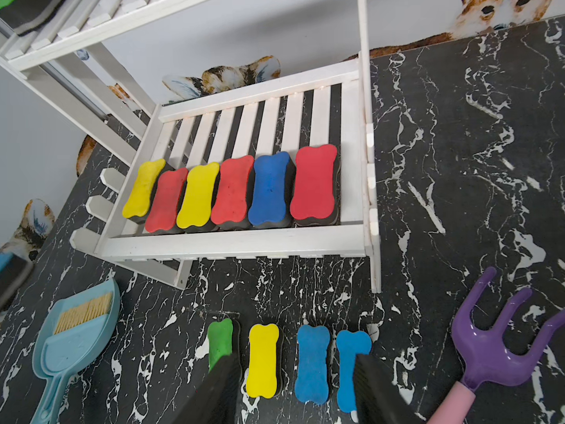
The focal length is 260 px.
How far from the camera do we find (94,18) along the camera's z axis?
0.649 ft

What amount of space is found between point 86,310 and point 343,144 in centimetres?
47.5

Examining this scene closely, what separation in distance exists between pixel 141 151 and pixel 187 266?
16.7 centimetres

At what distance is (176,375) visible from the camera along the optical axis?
352 mm

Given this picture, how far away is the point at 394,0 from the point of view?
0.440 meters

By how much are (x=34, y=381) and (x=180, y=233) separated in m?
0.405

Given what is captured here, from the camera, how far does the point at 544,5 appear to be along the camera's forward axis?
0.401 m

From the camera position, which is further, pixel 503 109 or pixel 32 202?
pixel 32 202

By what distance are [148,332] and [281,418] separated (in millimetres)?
230

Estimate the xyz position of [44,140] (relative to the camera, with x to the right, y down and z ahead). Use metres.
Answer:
(-0.579, -0.163, 0.677)

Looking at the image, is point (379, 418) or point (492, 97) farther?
point (492, 97)

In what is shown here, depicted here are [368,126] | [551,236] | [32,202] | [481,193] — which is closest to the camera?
[368,126]

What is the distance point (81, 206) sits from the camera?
610mm

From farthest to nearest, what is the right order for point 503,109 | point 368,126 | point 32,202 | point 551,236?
point 32,202, point 503,109, point 551,236, point 368,126

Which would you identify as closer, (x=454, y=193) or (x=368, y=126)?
(x=368, y=126)

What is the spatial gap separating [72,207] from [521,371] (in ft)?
2.649

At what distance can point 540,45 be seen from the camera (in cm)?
37.3

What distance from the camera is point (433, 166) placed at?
0.353m

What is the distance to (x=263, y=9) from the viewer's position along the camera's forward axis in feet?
1.609

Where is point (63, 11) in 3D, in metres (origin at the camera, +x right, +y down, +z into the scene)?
(-0.170, -0.146, 0.217)

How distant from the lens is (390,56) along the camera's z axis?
1.557ft

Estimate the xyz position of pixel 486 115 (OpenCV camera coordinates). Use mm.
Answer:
(288, -126, 357)

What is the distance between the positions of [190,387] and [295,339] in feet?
0.491
